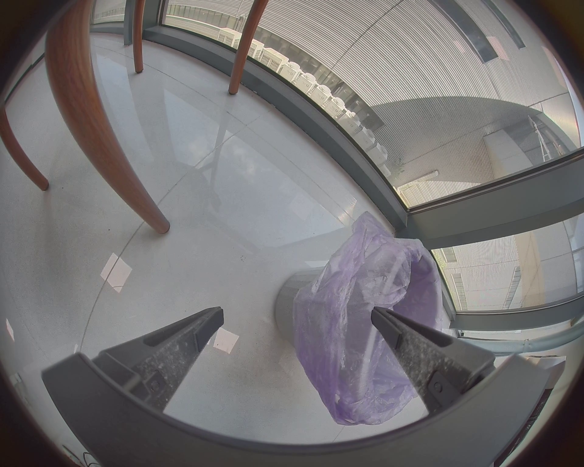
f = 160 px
Input: Checking: how far is pixel (423, 234) from my camera right now? Roughly is fine.
Output: Around 45 cm.
Input: Checking: how far is pixel (313, 259) from my camera right now? Roughly is fine.
Output: Around 37 cm.
Input: Checking: how far is pixel (273, 195) from my camera right now? Roughly is fine.
Output: Around 35 cm.
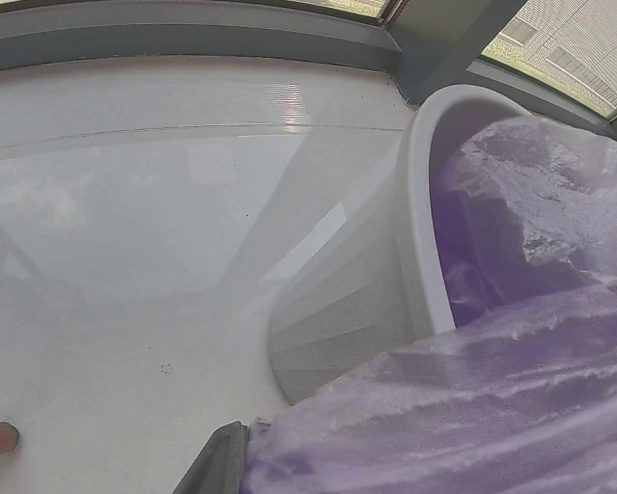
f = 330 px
Input: Checking: how far is pixel (441, 64) from my camera right now? Roughly is fine.
Output: Around 47 cm.
Input: Checking: how far is pixel (5, 30) from my camera right now? Roughly is fine.
Output: Around 26 cm.
Input: Checking: how far is pixel (354, 161) from my camera right now? Roughly is fine.
Output: Around 46 cm.
